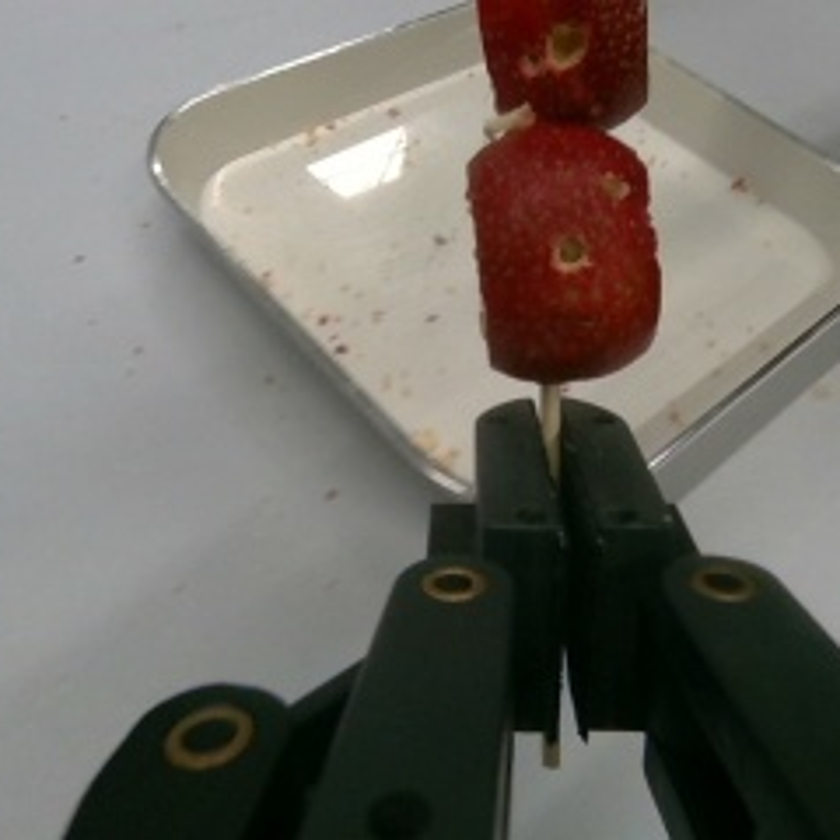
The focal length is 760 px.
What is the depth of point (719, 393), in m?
0.18
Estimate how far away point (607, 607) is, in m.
0.07
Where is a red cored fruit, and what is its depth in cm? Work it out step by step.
Position in the image: (561, 197)
Opposite edges: (552, 125), (580, 379)
Apparent span = √((580 − 552)² + (379 − 125)²) = 256 px
Real span ≈ 2.8 cm
Distance = focal length × real span / apparent span = 760 × 2.8 / 256 = 8.3 cm
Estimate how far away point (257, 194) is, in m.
0.20
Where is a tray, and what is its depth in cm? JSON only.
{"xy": [309, 159], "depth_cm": 21.1}
